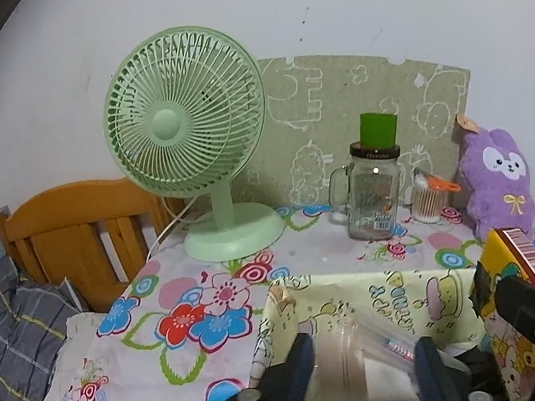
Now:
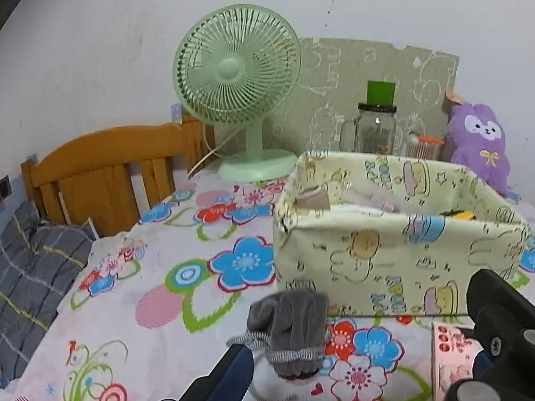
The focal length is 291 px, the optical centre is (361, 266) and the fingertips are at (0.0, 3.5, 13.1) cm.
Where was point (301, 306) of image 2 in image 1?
out of view
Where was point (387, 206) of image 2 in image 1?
[409, 357]
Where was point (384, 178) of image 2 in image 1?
[399, 304]
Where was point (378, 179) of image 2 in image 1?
[389, 307]
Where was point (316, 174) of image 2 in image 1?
[298, 308]
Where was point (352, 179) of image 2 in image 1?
[352, 309]
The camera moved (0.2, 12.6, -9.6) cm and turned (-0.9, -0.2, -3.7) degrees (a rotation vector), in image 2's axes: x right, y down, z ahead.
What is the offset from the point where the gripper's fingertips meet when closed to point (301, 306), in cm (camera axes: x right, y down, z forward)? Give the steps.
Match in image 1: out of view, so can't triangulate
Depth ≈ 18.2 cm
Right of the camera = (x - centre x) · depth / focal length = (301 - 361) · 18.2 / 291 = -3.8 cm
Down from the camera = (y - centre y) · depth / focal length = (306 - 266) · 18.2 / 291 = 2.5 cm
From the fingertips = (right, down, depth) - fingertips = (-3.8, 2.5, 18.2) - (0.0, 3.5, 13.1) = (-3.8, -1.0, 5.1) cm
Between the fingers? no
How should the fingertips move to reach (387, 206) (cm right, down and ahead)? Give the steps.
Match in image 1: (409, 357)
Lens distortion: small
Corrected for the turn = (409, 357) rotated by (0.9, 0.2, 3.7) degrees = (404, 355)
Parallax in y = 355 - 206 = 149 px
Pixels from centre = 355 - 266 = 89 px
Depth = (focal length · move down - pixels from centre · move ahead) / parallax = (291 · 12.6 - 89 · (-9.6)) / 149 = (3666.6 - (-854.4)) / 149 = 4521 / 149 = 30.3 cm
Right of the camera ≈ 2.8 cm
Down from the camera ≈ -6.4 cm
From the fingertips = (right, down, depth) - fingertips = (2.8, -6.4, 30.3) - (0.0, 3.5, 13.1) = (2.8, -9.9, 17.2) cm
Between the fingers? no
